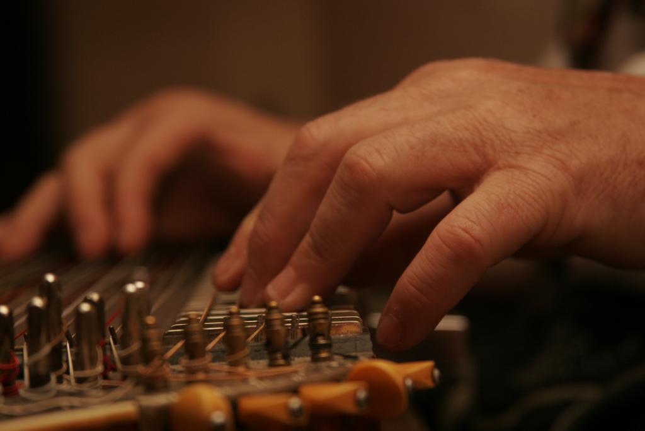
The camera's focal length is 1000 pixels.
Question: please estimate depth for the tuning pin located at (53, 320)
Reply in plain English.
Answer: 12.1 in from the camera.

